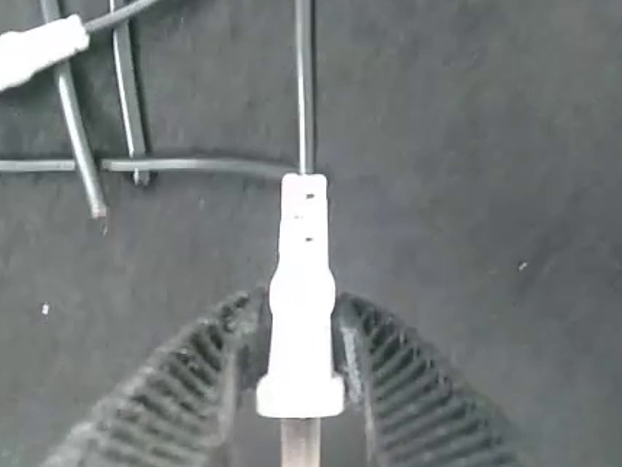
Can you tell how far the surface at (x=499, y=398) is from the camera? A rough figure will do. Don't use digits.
Two hundred twelve millimetres.
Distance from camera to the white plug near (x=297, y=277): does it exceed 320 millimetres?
Nope.
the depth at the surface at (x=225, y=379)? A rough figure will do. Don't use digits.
One hundred five millimetres.
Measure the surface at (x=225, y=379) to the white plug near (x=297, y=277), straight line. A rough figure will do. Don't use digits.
Thirty-two millimetres.
